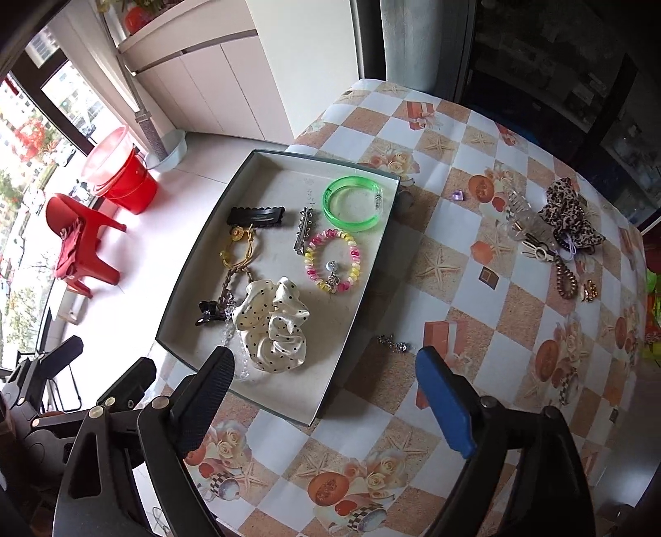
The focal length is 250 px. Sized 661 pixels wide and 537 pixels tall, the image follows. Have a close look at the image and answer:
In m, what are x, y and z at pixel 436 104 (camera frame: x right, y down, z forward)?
(0.209, -0.329, 0.351)

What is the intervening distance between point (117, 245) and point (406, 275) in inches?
62.38

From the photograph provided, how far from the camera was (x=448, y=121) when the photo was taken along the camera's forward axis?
334 millimetres

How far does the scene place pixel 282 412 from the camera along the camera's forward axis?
0.731ft

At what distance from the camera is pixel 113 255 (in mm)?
1110

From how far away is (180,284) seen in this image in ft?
0.890

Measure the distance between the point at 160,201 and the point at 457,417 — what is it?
153.2cm

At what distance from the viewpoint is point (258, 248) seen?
0.975 ft

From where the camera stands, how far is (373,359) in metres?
0.248

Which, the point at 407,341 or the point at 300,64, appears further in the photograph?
the point at 300,64

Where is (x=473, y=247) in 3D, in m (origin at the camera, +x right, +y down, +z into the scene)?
(0.178, -0.042, 0.265)

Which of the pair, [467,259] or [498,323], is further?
[467,259]

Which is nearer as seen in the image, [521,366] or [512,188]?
[521,366]

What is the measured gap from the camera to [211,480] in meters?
0.224

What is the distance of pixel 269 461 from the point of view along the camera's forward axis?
0.747 feet

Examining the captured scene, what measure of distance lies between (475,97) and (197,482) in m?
1.158

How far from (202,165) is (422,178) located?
127.7 cm

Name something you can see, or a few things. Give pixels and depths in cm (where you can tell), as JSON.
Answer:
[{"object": "black hair clip", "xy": [256, 215], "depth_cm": 30.5}, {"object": "pink-and-yellow bead bracelet", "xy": [307, 256]}, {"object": "brown coil", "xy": [566, 276]}, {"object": "green bangle", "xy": [349, 224]}, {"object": "cream dotted scrunchie", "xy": [277, 326], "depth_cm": 22.8}, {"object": "shallow grey tray", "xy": [343, 318], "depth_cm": 26.2}]
